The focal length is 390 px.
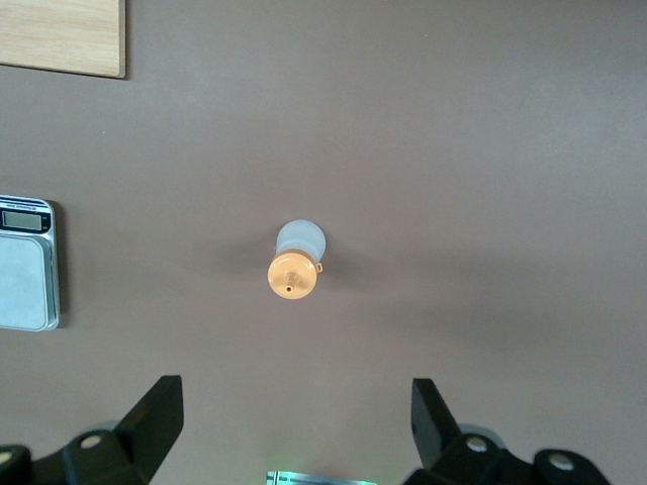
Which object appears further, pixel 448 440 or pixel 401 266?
pixel 401 266

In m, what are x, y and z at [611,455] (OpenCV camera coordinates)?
(0.481, 0.356, 0.655)

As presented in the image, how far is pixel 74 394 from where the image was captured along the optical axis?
64.7 centimetres

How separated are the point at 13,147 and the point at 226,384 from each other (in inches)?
18.58

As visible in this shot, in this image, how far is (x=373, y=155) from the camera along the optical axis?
0.55m

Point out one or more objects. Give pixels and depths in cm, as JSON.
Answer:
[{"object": "bottle", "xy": [296, 260], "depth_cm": 41.7}]

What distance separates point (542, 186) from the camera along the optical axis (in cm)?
55.0

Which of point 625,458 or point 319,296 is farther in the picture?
point 625,458

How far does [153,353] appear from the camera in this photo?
24.66 inches

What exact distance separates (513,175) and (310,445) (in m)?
0.54

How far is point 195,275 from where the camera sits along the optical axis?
59.3cm

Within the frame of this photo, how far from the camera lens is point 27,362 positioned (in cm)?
63.4

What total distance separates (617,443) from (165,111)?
2.897 ft

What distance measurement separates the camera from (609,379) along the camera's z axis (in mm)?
620

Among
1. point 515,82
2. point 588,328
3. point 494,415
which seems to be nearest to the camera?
point 515,82

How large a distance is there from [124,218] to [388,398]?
497 millimetres

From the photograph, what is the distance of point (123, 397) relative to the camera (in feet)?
2.12

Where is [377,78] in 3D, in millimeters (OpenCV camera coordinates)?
(69, -222, 521)
